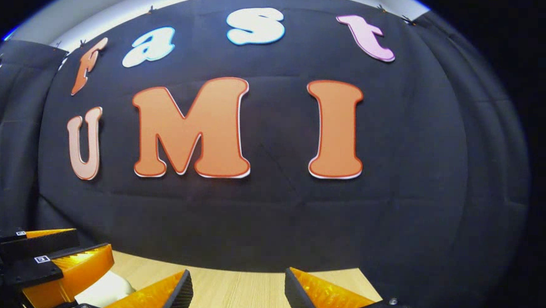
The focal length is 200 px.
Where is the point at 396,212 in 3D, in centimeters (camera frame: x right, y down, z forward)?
(41.5, 18.4, 52.4)

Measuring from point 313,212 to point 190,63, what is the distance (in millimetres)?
605

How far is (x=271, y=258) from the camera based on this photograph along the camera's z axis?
1.747 ft

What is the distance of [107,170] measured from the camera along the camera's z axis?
49.4cm

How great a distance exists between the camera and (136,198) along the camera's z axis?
50.4 centimetres

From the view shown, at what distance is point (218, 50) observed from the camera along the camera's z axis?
19.86 inches

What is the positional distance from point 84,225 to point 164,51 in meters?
0.863

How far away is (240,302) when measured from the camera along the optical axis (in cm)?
38.3

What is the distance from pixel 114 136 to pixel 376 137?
31.71 inches

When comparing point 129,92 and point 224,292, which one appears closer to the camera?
point 224,292

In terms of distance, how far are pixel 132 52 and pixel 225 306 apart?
3.301ft

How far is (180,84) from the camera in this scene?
500 millimetres

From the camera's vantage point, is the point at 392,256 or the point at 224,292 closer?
the point at 224,292

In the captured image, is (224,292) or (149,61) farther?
(149,61)

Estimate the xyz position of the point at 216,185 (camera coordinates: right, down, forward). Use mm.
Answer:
(-151, 94, 505)

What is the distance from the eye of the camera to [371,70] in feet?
1.660

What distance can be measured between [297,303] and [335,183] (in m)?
0.447

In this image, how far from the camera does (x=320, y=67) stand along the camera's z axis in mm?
503

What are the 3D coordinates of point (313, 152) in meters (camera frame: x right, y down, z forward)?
(0.106, -0.008, 0.508)

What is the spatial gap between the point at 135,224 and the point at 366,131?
2.641 feet

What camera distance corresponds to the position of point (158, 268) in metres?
0.490
